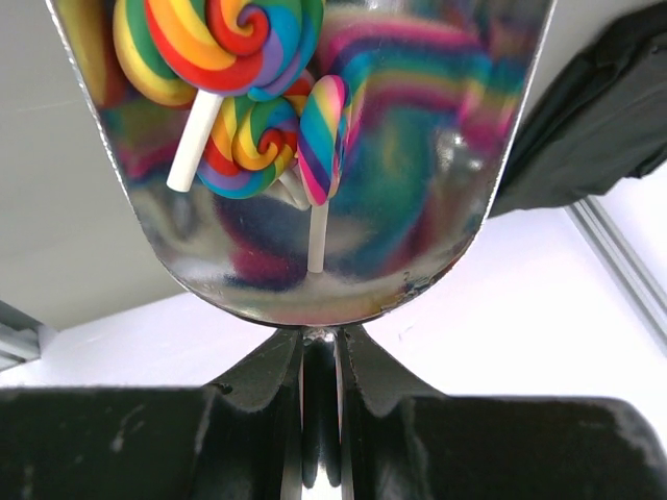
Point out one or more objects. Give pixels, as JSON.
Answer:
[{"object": "shiny container", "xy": [427, 240]}]

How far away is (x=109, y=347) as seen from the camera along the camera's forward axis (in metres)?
0.44

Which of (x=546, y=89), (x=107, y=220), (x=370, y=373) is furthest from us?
(x=546, y=89)

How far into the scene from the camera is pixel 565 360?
502 millimetres

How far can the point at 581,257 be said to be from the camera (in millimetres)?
565

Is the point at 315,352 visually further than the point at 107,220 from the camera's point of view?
No

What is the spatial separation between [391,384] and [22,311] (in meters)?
0.41

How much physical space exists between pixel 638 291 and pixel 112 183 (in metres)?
0.63

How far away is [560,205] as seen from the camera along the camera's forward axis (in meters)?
0.50

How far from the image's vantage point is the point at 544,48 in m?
0.29

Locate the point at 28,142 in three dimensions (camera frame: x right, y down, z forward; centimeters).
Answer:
(-15.4, -5.6, 20.4)

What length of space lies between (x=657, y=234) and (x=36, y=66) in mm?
654

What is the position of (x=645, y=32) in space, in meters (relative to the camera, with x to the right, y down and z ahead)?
(0.219, -0.155, 0.284)

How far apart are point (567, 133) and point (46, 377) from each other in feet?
1.84

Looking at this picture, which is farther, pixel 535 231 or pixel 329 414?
pixel 535 231

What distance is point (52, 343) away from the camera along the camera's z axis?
0.43 m

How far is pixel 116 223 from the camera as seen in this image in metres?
0.29

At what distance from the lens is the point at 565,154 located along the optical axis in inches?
15.23
